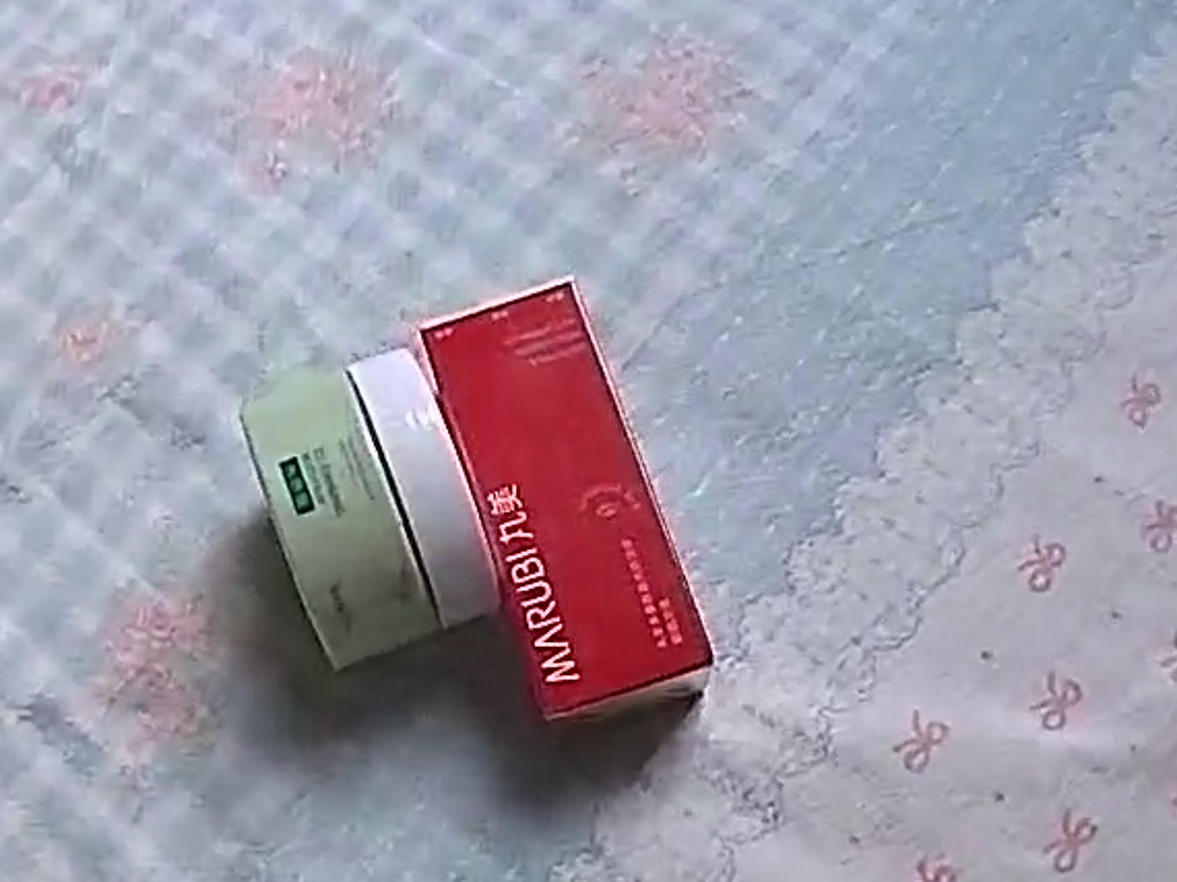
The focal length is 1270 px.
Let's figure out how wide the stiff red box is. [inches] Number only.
1.6
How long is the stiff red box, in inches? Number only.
4.1
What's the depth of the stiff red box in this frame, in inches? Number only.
11.4
